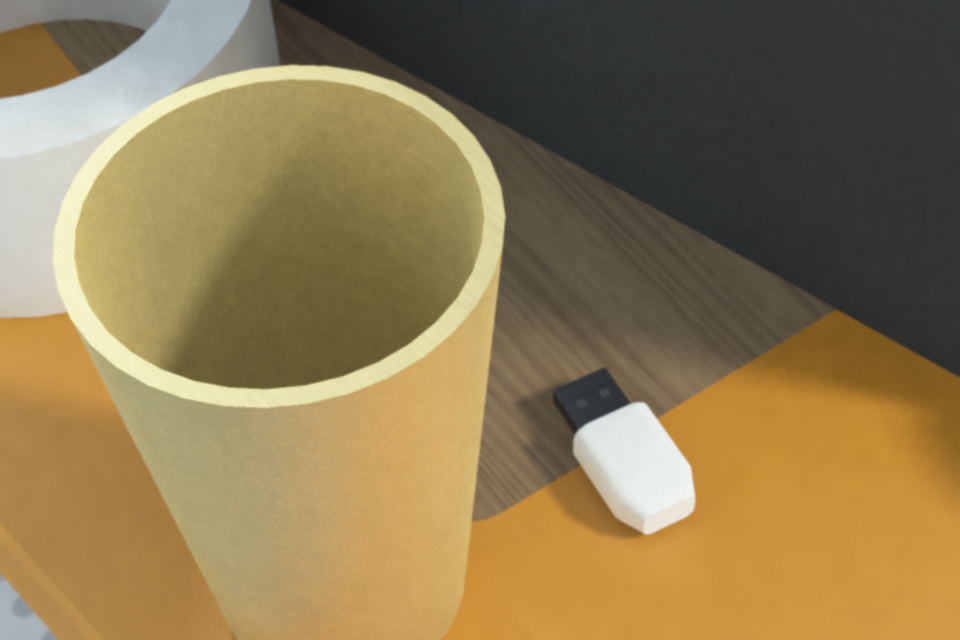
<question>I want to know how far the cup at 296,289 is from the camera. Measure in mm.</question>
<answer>319 millimetres.</answer>
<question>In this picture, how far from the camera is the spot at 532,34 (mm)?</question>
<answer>391 millimetres.</answer>
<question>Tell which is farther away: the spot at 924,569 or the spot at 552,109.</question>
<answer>The spot at 552,109.</answer>
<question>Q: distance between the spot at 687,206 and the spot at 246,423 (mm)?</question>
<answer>166 millimetres.</answer>
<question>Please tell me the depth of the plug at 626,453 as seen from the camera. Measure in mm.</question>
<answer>351 millimetres.</answer>
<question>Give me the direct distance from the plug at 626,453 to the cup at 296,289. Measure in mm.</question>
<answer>74 millimetres.</answer>
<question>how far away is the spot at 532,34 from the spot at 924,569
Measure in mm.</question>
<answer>137 millimetres.</answer>
